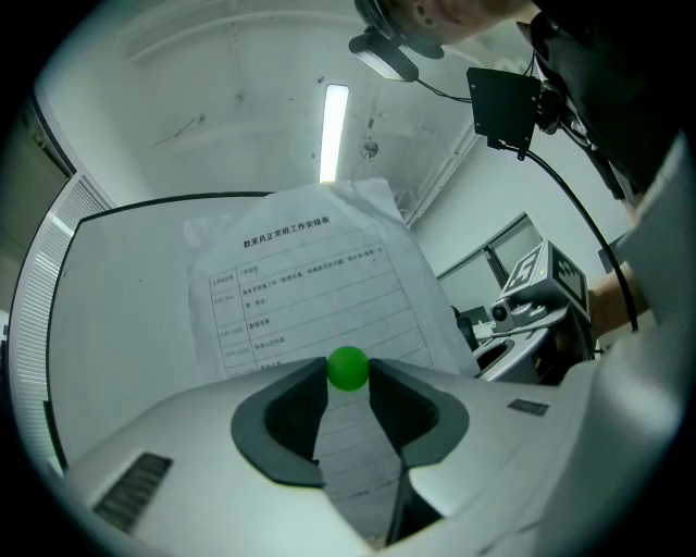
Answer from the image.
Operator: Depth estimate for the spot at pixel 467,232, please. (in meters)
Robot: Approximately 2.148 meters.
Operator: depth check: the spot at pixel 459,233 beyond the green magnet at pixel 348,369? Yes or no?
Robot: Yes.
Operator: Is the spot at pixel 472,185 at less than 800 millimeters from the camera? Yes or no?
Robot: No.
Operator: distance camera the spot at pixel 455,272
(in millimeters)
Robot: 2460 millimeters.
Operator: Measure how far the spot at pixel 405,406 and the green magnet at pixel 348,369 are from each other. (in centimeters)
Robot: 4.6 centimeters or so.
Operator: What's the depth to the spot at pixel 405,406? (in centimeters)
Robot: 6.7 centimeters.
